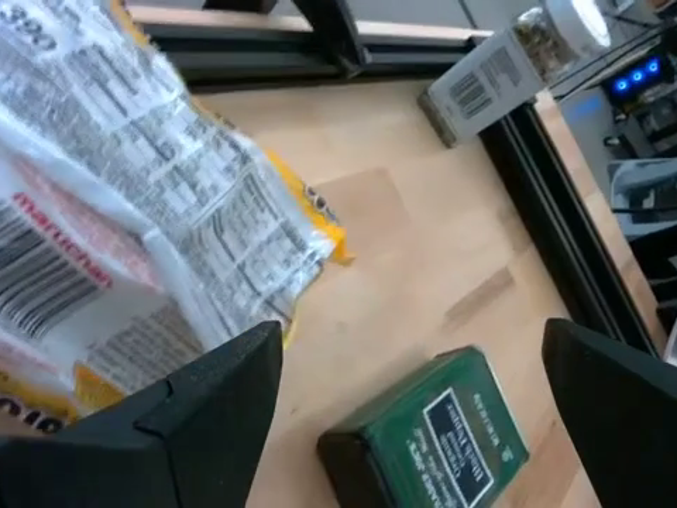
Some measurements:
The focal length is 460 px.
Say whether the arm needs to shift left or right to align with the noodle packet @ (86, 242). The answer is left.
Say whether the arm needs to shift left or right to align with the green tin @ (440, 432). The answer is right.
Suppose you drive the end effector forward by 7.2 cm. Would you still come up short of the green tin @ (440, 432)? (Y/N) N
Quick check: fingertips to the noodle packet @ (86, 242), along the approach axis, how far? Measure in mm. About 6 mm, forward only.
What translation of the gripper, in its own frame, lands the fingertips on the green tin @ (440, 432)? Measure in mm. You'd move 16 mm to the right, 71 mm down and 50 mm forward.
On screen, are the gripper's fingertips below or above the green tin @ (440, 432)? In the photo, the gripper's fingertips are above the green tin @ (440, 432).
